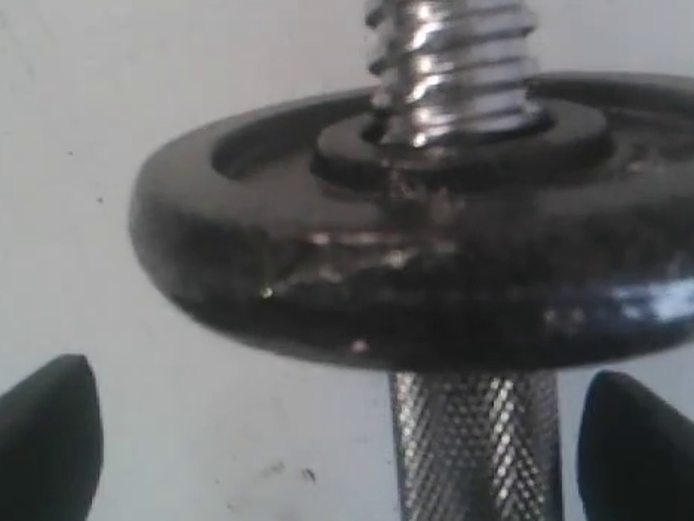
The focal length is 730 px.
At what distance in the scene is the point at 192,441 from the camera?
15.8 cm

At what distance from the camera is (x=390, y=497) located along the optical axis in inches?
6.15

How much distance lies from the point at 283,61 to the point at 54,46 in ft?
0.160

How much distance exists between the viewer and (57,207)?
15.8 centimetres

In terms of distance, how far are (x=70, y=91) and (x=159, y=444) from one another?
0.255 ft

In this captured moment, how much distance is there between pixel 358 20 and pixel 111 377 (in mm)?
92

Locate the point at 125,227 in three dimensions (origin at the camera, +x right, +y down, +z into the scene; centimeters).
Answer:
(-4.7, -0.7, 15.6)

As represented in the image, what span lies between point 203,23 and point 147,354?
0.071 metres

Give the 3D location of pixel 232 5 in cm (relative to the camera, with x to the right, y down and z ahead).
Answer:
(-2.4, -5.2, 15.1)

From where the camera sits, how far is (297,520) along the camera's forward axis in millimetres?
157

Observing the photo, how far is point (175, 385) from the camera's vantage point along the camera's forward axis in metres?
0.157

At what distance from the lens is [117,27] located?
153mm

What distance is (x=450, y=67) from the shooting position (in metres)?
0.090

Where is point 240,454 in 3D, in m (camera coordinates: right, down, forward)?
(-0.023, 0.042, 0.157)

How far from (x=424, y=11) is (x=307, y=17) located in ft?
0.216

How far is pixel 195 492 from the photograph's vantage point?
6.23 inches

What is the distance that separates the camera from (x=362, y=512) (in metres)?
0.156
